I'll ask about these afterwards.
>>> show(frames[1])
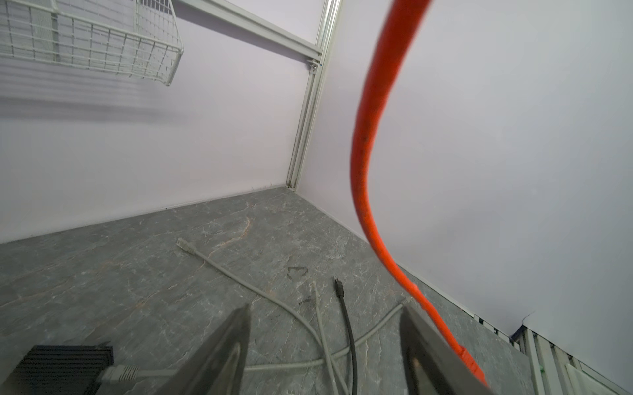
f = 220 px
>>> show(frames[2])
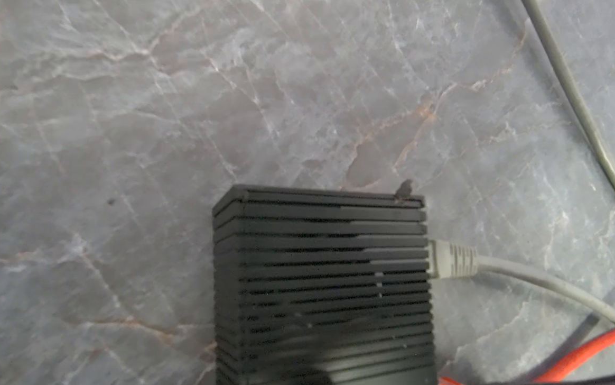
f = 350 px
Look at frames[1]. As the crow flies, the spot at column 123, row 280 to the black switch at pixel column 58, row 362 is 119 mm.
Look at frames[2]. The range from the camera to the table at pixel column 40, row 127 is 97 mm.
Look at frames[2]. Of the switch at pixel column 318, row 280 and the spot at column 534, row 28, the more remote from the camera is the spot at column 534, row 28.
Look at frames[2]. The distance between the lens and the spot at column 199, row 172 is 116 mm.
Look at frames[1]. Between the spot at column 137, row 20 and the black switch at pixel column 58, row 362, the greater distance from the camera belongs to the spot at column 137, row 20.
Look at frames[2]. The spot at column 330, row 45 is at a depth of 153 mm.
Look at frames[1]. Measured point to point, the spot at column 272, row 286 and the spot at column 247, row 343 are 322 mm apart.
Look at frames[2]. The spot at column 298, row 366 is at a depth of 90 mm.
